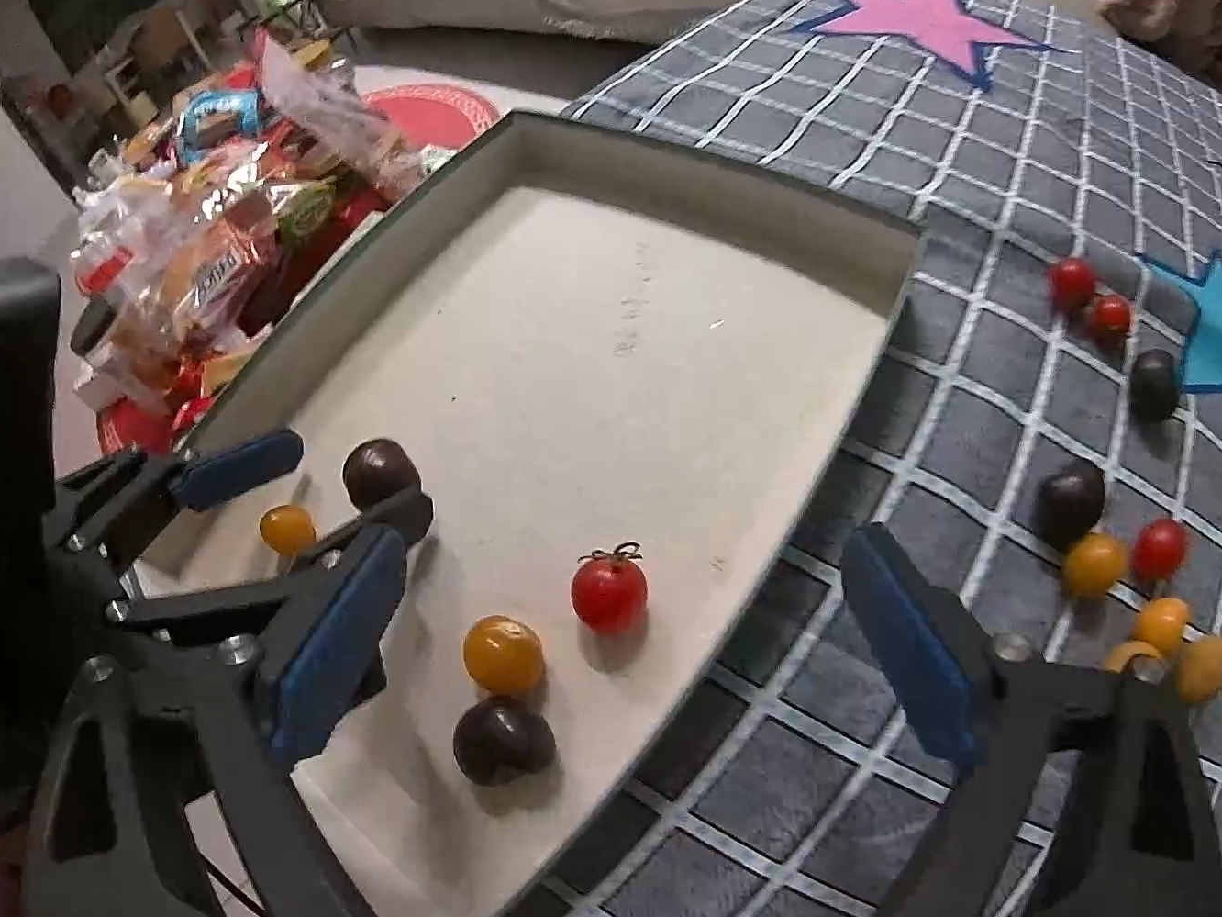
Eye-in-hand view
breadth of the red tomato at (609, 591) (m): 0.022
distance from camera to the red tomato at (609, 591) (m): 0.144
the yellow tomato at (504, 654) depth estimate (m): 0.139
